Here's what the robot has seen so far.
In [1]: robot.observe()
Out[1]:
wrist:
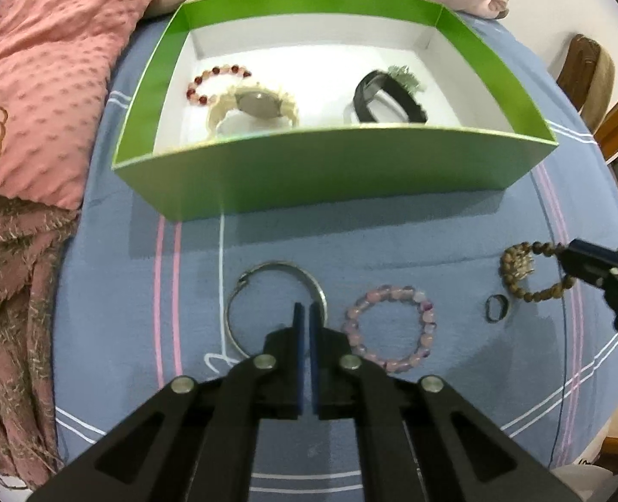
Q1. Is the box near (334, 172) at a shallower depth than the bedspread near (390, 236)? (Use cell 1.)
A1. Yes.

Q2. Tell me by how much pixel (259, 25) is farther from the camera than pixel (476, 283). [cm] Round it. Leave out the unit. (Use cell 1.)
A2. 3

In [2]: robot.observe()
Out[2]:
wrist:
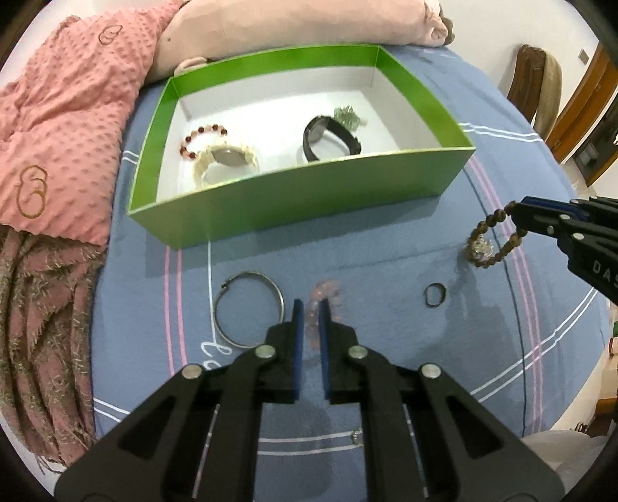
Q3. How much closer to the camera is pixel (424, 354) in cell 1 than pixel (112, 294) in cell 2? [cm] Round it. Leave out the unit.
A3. 3

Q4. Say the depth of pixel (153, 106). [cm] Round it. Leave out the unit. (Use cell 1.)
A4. 13

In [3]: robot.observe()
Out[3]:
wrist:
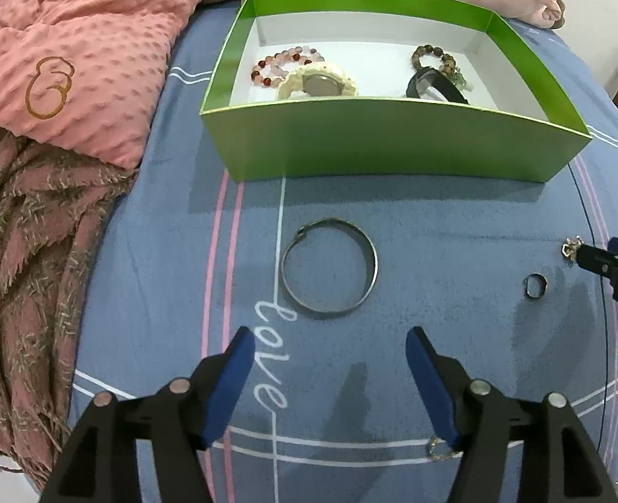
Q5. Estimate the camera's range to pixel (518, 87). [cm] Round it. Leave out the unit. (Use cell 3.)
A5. 19

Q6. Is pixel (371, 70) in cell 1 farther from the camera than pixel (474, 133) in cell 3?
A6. Yes.

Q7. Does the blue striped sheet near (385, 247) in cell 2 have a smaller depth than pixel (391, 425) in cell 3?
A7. No.

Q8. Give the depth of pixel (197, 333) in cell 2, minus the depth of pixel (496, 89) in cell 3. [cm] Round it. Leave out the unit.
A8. -5

